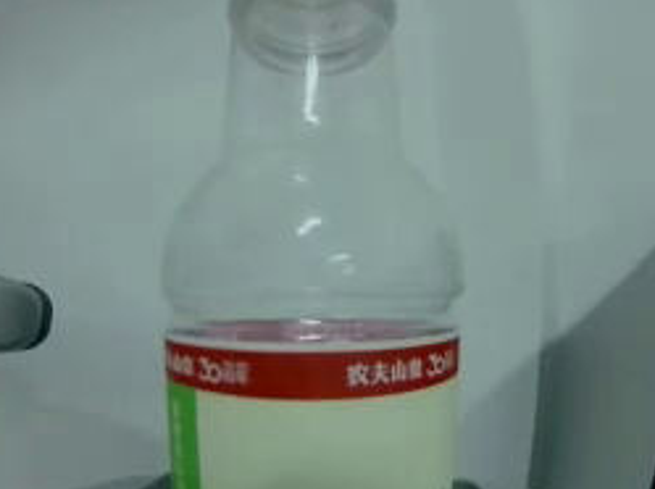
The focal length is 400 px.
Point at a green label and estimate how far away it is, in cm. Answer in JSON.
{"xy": [182, 403], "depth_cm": 6.3}
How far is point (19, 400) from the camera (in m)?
0.281
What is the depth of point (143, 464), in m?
0.346
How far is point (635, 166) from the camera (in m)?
0.374
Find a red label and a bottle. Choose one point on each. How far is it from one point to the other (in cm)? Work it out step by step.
Red label: at (272, 374), depth ~ 5.6 cm
Bottle: at (311, 264), depth ~ 6.1 cm
Gap across the image ~ 1.7 cm
Depth gap = 6.1 - 5.6 = 0.5 cm
Total distance = sqrt(gap across the image**2 + depth gap**2) = sqrt(1.7**2 + 0.5**2) = 1.8 cm
